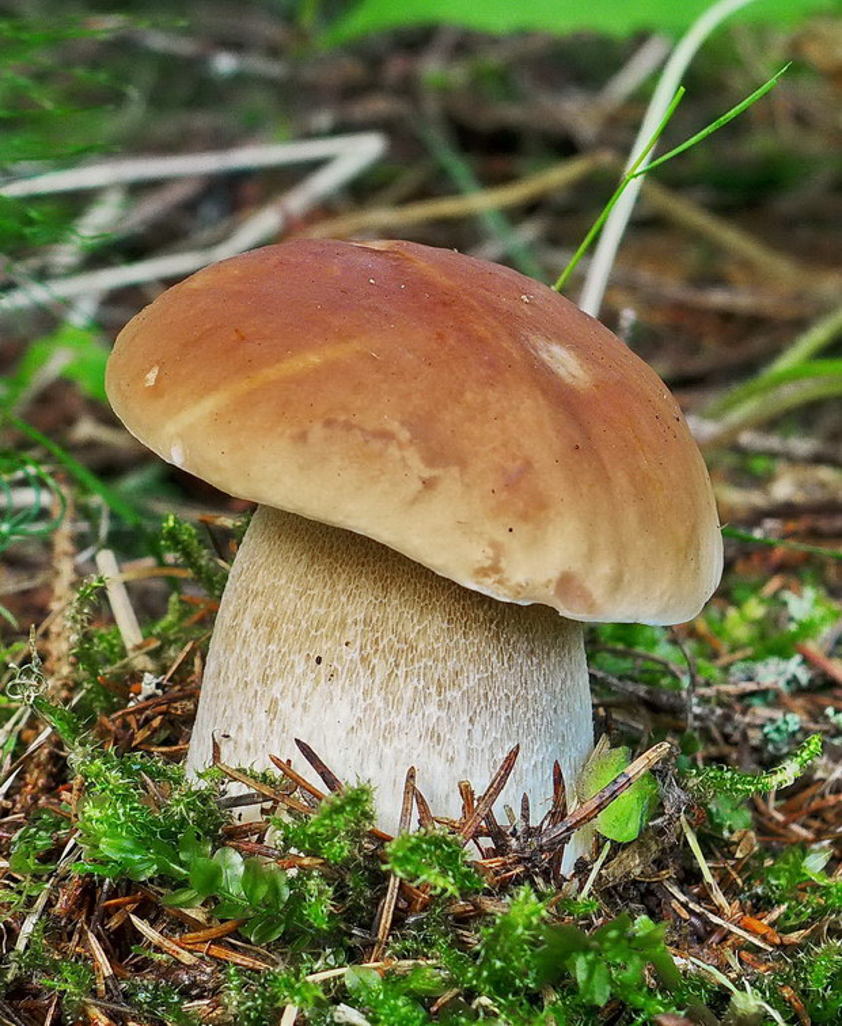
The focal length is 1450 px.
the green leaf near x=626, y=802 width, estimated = 0.013 m
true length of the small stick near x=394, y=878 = 0.034 m
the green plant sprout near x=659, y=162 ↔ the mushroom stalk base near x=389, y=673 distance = 0.110 m
